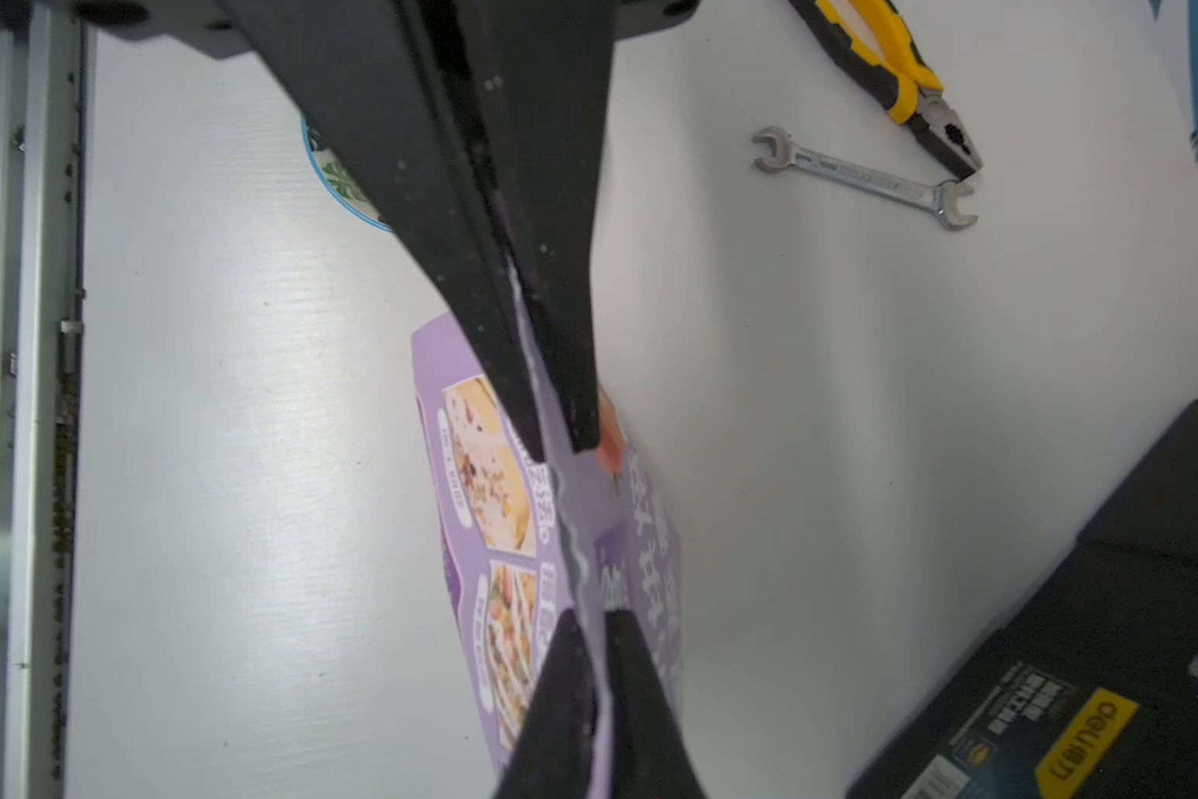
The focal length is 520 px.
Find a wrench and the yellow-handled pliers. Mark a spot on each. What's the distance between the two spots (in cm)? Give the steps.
Wrench: at (934, 199), depth ≈ 33.4 cm
Yellow-handled pliers: at (898, 80), depth ≈ 32.9 cm
Difference in the image plane ≈ 7.4 cm
Depth difference = 33.4 - 32.9 = 0.5 cm
Distance = √(difference in the image plane² + depth difference²) = √(7.4² + 0.5²) = 7.4 cm
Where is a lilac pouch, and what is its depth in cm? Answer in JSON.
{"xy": [527, 521], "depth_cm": 12.2}
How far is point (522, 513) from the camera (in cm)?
12.3
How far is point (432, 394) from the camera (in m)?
0.148
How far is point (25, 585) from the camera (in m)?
0.252
